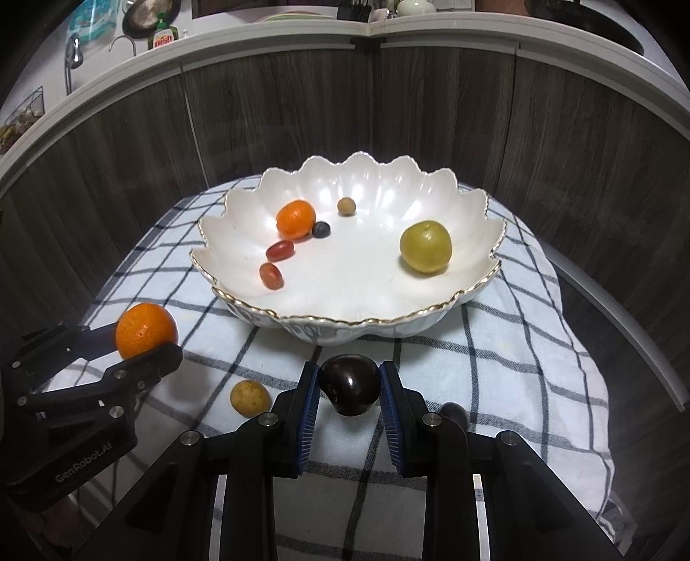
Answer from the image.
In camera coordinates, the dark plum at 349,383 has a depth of 4 in.
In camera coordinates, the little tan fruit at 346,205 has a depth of 12 in.
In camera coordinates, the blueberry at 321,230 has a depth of 11 in.
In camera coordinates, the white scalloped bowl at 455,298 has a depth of 6 in.
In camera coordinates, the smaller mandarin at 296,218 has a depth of 11 in.
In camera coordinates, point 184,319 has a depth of 9 in.
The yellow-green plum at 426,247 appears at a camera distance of 8 in.
